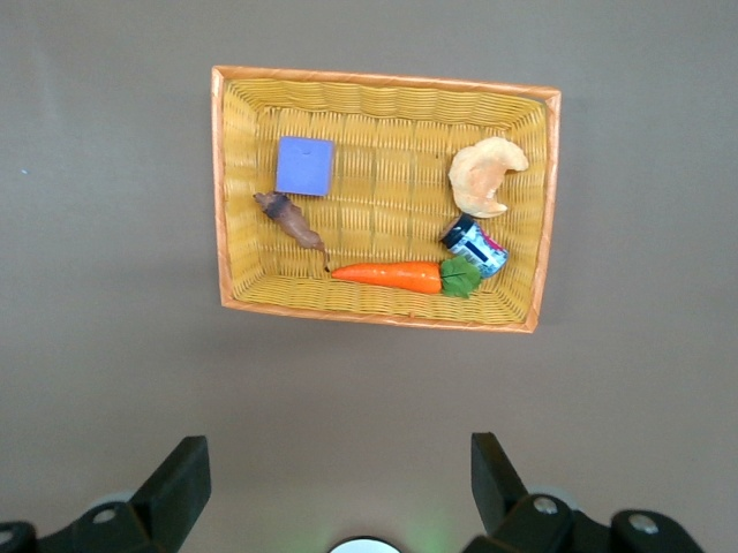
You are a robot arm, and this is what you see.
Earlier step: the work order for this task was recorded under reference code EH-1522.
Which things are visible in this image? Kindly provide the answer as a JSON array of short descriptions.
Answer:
["yellow woven basket", "blue block-like object", "brown animal-shaped toy", "orange carrot with green top", "small container with dark lid", "pale curved bread-like item", "black gripper fingers", "grey surface"]
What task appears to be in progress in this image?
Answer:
Possibly picking items from a basket
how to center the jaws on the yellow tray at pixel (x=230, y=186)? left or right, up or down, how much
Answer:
15.4 centimeters left, then 12.6 centimeters up.
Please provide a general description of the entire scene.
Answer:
A rectangular yellow woven basket rests on a plain grey surface and holds a blue block-like object, a brown animal-shaped toy, an orange carrot, a small container with a dark lid, and a pale, curved, bread-like item. Two black gripper fingers extend into view from the bottom of the image, and neither is touching the basket or its contents.
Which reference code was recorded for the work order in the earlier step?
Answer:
EH-1522
